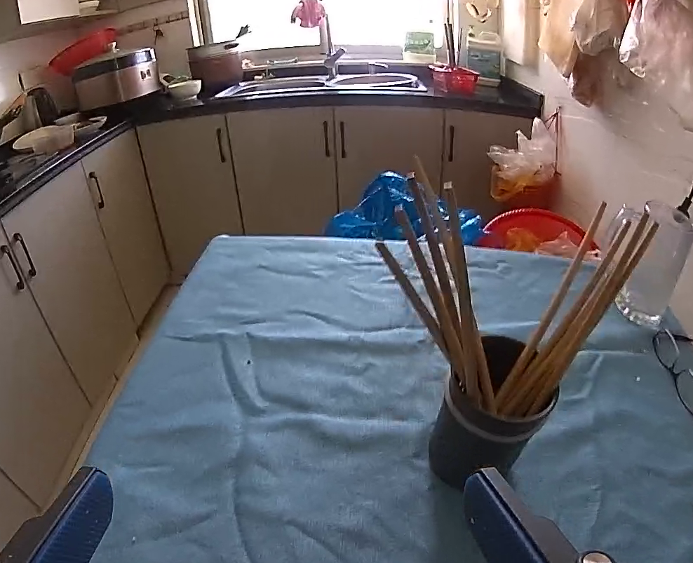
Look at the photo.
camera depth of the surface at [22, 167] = 98.5 cm
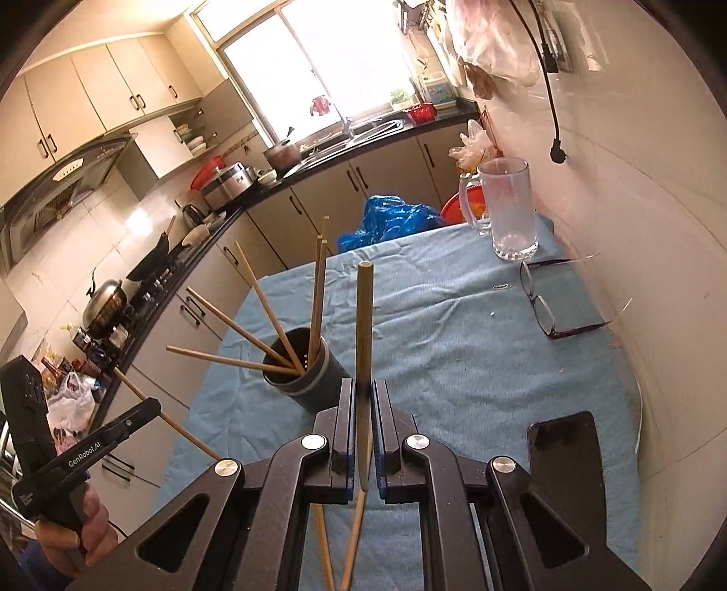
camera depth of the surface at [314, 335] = 27.8 cm
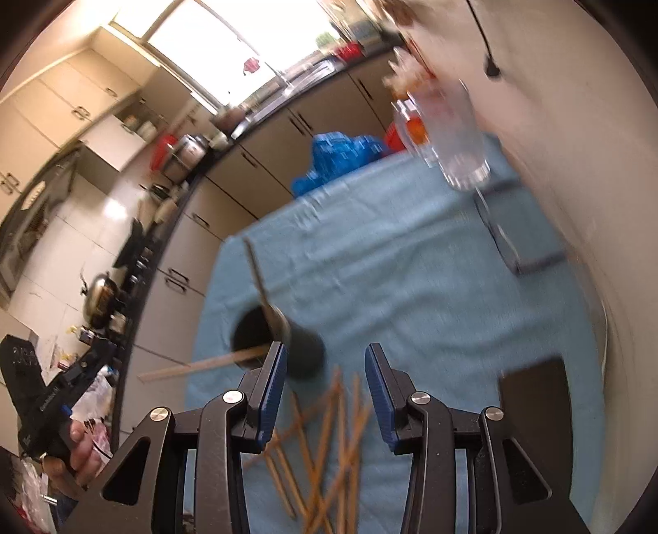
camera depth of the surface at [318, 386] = 31.3 cm
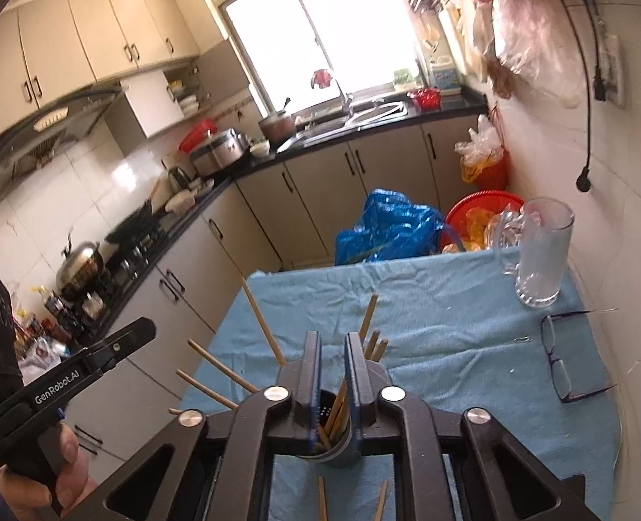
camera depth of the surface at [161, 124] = 131.4 cm
